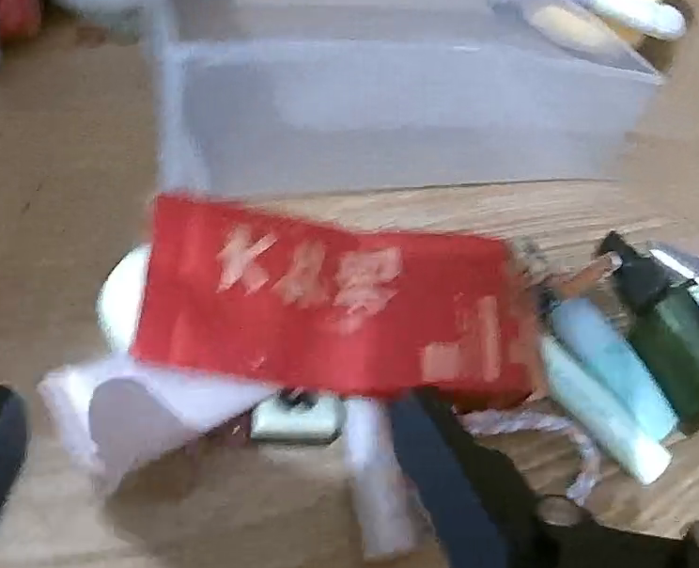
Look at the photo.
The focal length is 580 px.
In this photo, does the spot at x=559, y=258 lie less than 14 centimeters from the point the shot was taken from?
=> No
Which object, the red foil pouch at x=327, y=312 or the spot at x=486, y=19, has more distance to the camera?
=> The spot at x=486, y=19
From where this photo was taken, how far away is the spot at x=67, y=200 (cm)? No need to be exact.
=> Approx. 22 centimeters
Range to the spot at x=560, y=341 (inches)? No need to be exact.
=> Approx. 9 inches
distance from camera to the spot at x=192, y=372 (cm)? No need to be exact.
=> Approx. 15 centimeters
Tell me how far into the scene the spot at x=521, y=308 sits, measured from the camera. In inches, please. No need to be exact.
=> Approx. 7 inches
